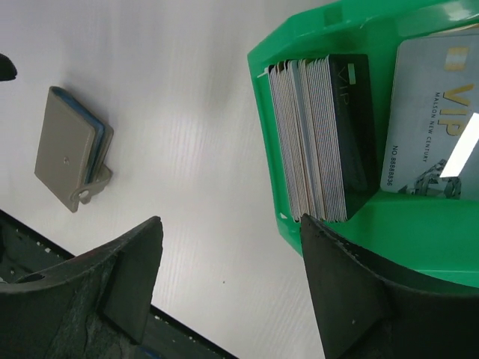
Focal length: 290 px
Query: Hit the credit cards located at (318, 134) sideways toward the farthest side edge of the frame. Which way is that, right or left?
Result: left
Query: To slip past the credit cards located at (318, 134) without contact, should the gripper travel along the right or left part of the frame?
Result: left
